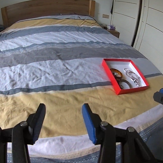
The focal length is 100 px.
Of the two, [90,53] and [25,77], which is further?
[90,53]

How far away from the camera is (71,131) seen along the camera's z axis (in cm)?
24.4

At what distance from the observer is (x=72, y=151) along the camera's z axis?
0.655 ft

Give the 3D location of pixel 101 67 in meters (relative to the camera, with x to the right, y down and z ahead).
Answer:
(0.105, -0.073, 0.486)

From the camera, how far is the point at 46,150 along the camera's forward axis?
186 millimetres

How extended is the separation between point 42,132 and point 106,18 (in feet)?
7.774

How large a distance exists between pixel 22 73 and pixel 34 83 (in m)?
0.101

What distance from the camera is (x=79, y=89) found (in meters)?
0.367

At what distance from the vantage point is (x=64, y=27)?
1070 mm

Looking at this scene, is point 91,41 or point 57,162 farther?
point 91,41

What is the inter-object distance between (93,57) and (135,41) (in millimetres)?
1397

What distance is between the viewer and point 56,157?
175mm

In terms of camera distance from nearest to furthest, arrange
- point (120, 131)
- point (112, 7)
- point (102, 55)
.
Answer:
1. point (120, 131)
2. point (102, 55)
3. point (112, 7)

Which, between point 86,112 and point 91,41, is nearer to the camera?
point 86,112

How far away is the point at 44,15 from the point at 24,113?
179.6cm

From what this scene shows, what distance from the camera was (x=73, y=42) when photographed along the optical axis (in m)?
0.684

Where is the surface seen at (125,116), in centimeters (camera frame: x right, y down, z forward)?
(16.4, 12.5, 30.2)

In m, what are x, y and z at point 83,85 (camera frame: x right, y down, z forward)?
(0.008, 0.017, 0.383)

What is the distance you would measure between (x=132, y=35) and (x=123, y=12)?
1.746 ft

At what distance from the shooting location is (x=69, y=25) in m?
1.167

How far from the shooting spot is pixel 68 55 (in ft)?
1.724

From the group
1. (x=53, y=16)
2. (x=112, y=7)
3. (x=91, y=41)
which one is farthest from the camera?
(x=112, y=7)

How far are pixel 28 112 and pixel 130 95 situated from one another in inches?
15.77
